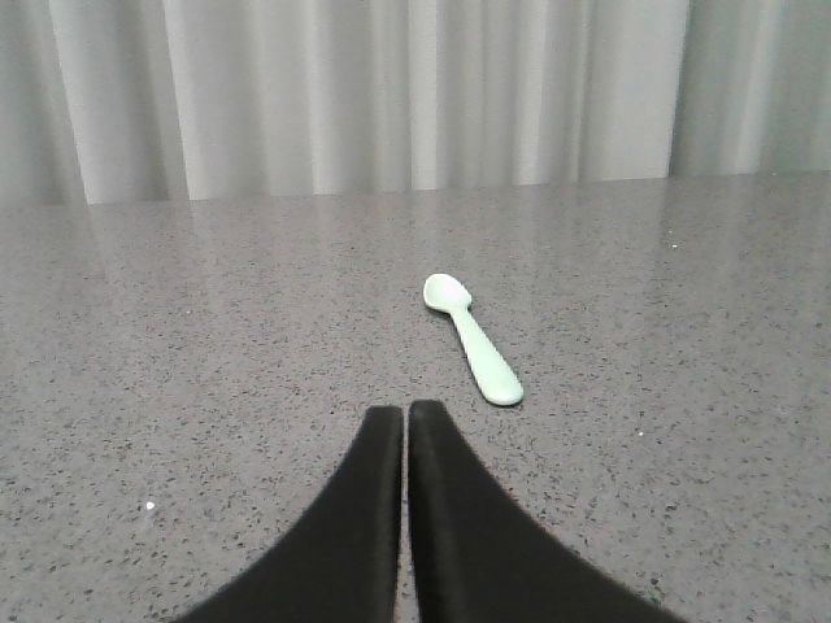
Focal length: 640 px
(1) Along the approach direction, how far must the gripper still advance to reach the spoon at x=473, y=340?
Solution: I'd say 24.8 cm.
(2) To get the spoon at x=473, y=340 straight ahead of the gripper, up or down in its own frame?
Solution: Move the gripper down.
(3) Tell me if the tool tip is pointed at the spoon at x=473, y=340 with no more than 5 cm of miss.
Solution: No
